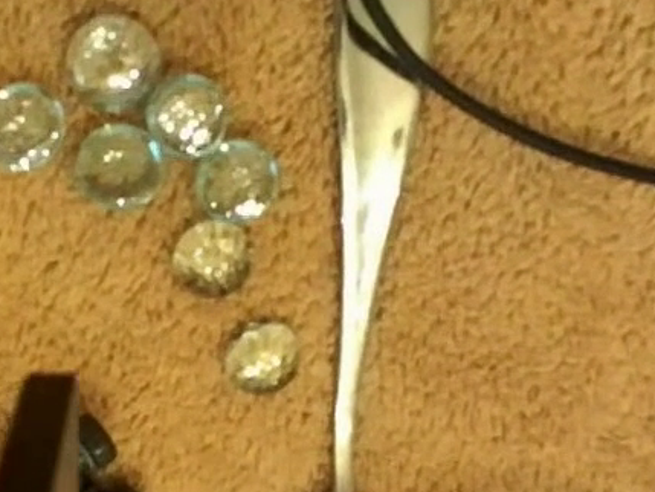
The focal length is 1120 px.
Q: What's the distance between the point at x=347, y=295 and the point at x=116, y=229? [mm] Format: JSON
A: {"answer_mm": 56}
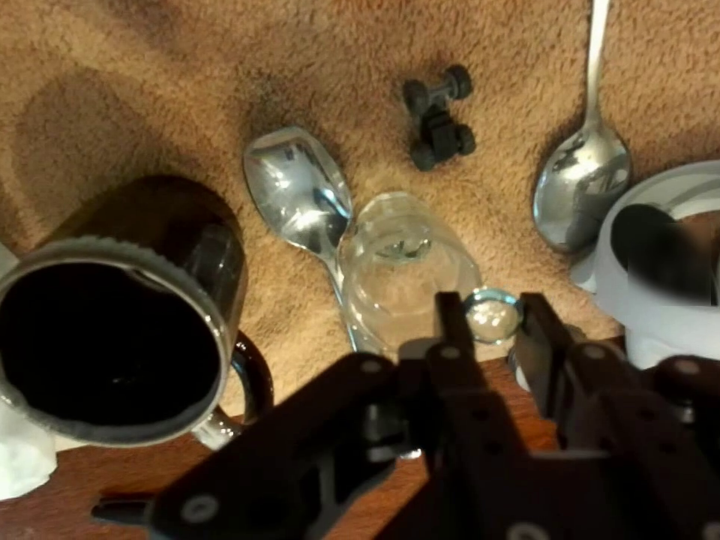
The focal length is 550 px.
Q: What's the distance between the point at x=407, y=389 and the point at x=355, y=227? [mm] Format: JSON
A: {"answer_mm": 132}
